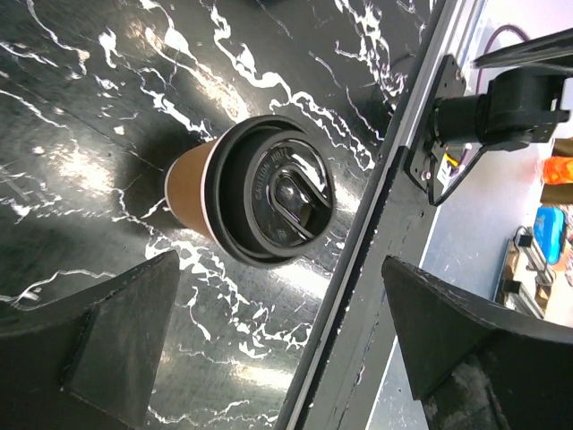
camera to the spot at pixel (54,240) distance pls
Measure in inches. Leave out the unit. 8.6
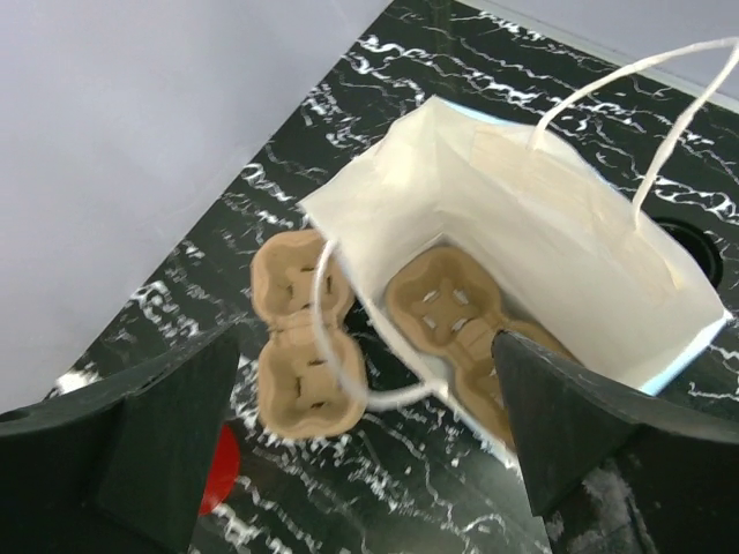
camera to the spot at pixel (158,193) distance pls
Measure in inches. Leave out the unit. 21.2
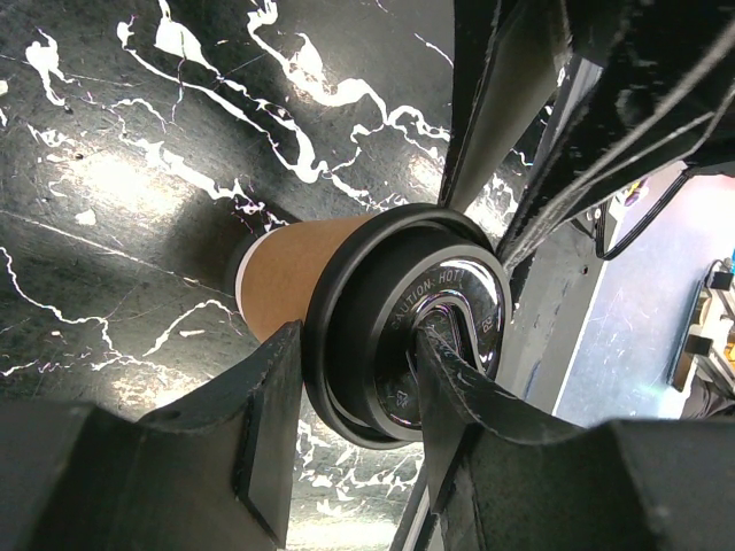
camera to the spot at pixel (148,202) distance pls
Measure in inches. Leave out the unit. 7.3
